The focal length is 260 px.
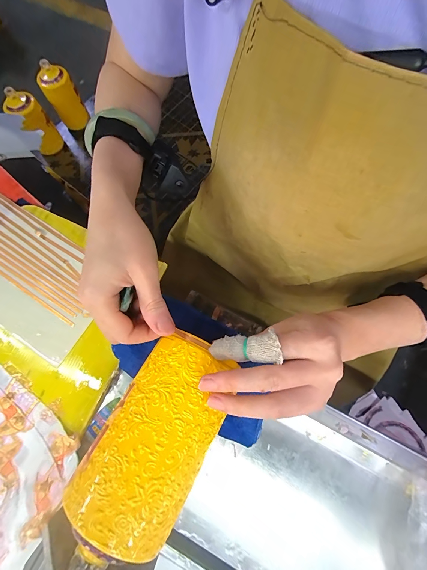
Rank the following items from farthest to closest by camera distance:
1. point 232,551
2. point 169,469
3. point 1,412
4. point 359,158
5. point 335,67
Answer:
point 1,412 > point 232,551 > point 169,469 > point 359,158 > point 335,67

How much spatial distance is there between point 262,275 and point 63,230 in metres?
0.288

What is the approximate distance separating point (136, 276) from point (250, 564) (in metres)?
0.336

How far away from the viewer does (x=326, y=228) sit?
201 millimetres

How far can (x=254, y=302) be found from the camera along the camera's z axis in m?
0.495

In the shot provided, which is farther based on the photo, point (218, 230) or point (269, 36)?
point (218, 230)

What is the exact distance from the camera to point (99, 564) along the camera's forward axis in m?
0.196

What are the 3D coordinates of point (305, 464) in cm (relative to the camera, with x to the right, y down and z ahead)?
(10.8, 20.9, 30.8)

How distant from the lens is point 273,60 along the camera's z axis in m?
0.158

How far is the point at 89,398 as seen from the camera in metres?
0.329

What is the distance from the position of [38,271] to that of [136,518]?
0.320 meters

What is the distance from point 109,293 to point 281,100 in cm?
18.4

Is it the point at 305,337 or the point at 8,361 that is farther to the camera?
the point at 8,361

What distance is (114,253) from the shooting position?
214mm

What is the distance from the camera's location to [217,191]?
1.039 feet

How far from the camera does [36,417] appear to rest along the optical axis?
323mm

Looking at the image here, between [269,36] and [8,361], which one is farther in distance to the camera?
[8,361]

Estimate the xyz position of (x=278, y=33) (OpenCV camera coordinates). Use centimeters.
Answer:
(3.7, -14.2, 14.9)

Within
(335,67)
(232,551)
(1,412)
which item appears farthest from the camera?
(1,412)

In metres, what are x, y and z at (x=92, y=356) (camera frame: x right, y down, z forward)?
(-0.156, 0.092, 0.338)

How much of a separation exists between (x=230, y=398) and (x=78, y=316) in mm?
243

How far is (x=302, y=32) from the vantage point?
134 millimetres

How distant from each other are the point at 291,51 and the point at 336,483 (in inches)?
15.79
